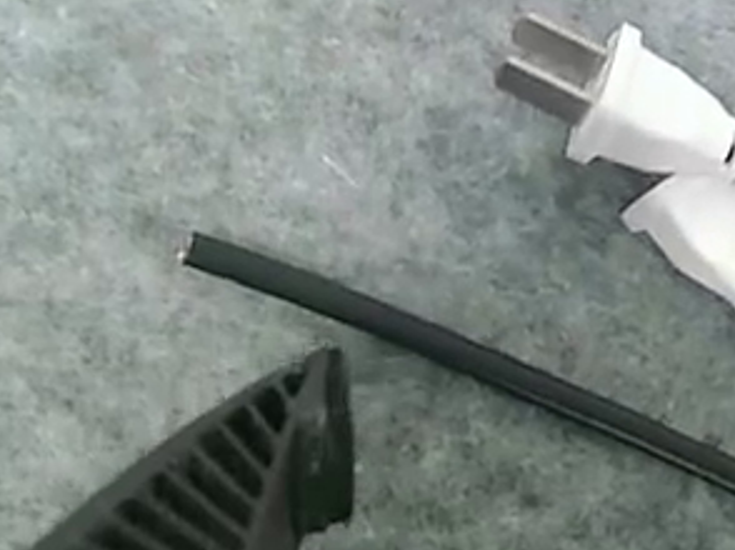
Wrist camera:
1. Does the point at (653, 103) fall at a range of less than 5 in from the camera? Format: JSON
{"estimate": false}
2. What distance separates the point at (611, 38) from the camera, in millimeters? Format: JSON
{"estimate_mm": 172}
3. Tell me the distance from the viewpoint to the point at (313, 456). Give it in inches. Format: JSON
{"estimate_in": 4.7}
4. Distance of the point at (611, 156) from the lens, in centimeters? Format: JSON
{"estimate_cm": 16.5}
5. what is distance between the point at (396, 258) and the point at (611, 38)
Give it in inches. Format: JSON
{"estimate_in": 1.9}
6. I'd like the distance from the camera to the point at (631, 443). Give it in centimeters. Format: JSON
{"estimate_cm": 16.7}
